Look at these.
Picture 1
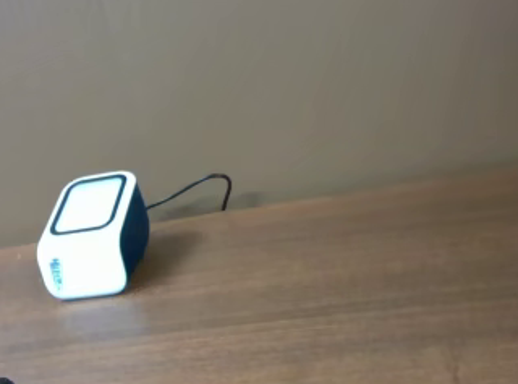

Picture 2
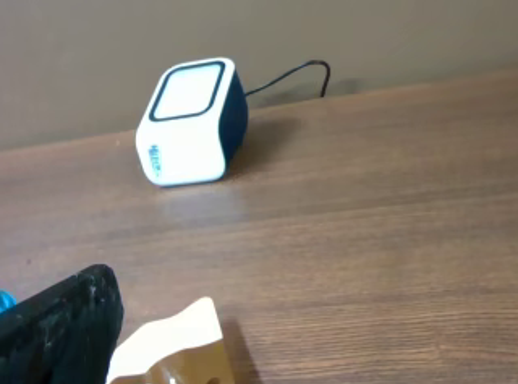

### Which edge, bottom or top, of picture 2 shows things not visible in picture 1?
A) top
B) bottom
B

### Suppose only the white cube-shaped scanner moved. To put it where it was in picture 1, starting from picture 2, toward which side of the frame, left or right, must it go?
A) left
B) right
A

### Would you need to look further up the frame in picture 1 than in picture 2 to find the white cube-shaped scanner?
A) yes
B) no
B

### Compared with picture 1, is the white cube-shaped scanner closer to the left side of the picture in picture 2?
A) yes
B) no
B

